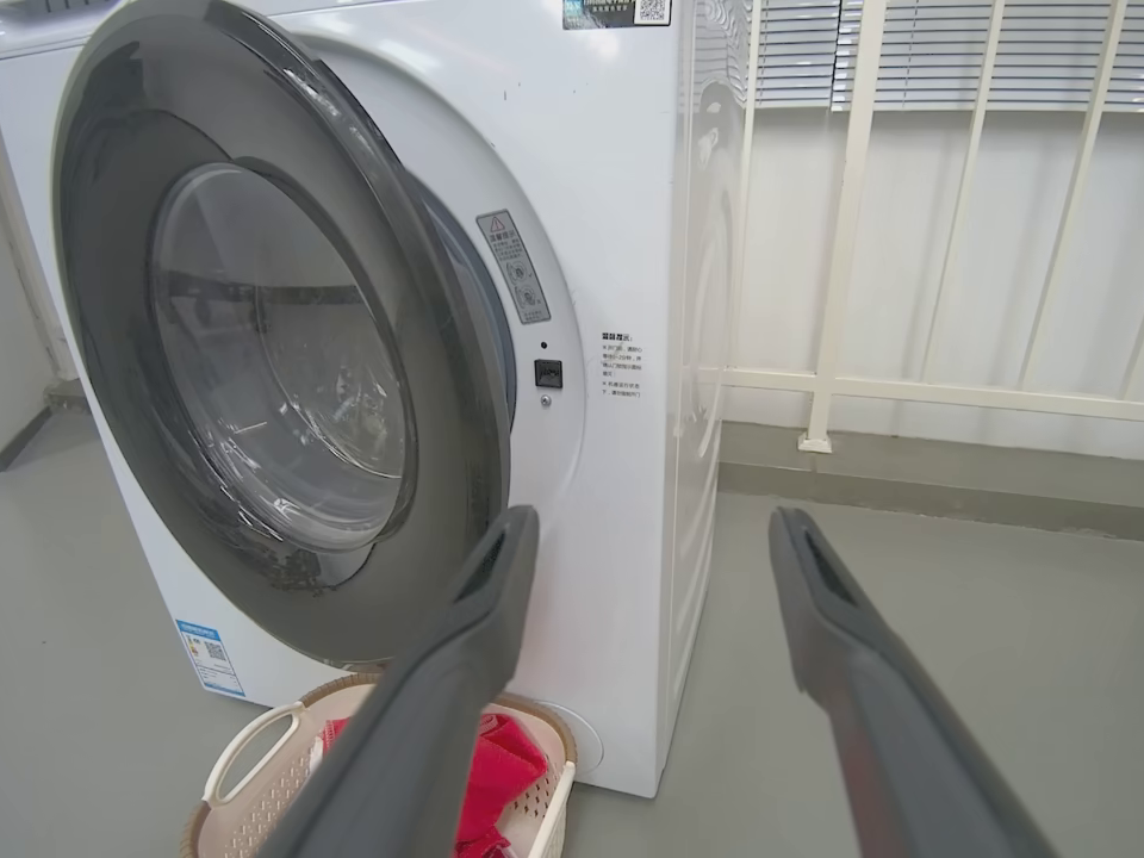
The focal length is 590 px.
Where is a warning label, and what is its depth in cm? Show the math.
Location: (499, 234)
Opposite edges: (491, 212), (539, 321)
Span in the image = √((539 − 491)² + (321 − 212)²) = 119 px
True span ≈ 8.4 cm
Depth = focal length × true span / span in the image = 590 × 8.4 / 119 = 41.6 cm
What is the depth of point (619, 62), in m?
0.348
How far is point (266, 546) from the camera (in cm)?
53.5
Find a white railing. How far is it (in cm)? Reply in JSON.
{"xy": [822, 383], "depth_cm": 122.1}
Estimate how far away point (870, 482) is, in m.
1.181
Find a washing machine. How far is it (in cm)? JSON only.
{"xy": [378, 204], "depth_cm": 29.9}
